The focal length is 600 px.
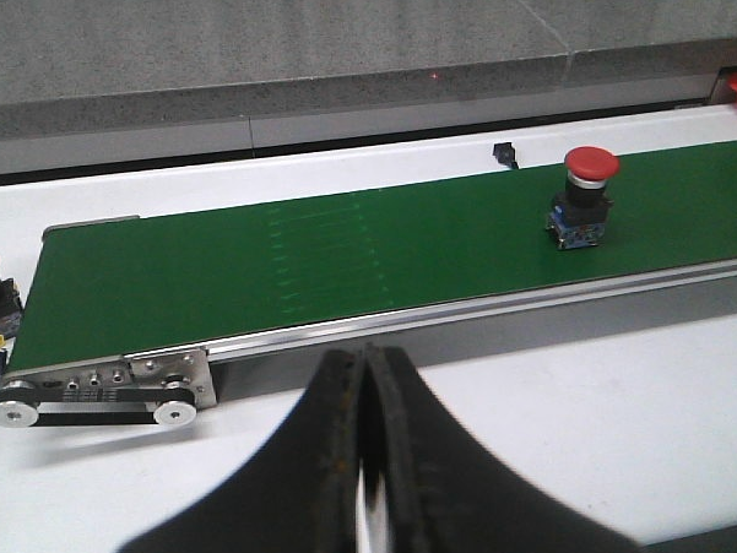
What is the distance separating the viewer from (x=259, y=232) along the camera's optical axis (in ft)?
1.625

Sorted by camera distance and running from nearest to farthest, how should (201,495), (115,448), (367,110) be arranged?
(201,495), (115,448), (367,110)

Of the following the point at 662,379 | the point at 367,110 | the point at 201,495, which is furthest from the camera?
the point at 367,110

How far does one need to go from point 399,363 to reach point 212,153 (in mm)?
630

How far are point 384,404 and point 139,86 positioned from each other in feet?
2.026

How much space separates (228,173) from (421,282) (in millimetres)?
320

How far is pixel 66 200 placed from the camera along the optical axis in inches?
25.18

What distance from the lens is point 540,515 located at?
6.7 cm

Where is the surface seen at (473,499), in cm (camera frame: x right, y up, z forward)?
(1.2, -2.5, 7.0)

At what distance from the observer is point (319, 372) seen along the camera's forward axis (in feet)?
0.349

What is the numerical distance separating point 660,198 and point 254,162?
0.422m

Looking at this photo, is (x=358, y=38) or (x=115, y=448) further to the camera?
(x=358, y=38)

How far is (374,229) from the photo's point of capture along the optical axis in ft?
1.627

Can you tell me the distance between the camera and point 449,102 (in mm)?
697

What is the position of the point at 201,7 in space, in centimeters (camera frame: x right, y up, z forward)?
(-19.6, 31.6, 69.7)

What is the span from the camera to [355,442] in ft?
0.298

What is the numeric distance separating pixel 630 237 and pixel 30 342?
0.451 meters

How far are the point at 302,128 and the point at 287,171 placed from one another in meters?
0.054

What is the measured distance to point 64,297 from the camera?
1.458 feet

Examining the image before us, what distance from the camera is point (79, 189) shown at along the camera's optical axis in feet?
2.145

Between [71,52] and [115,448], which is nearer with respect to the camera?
[115,448]

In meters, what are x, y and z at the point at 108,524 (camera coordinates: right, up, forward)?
(-0.167, -0.158, 0.394)

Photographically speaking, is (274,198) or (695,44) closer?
(274,198)
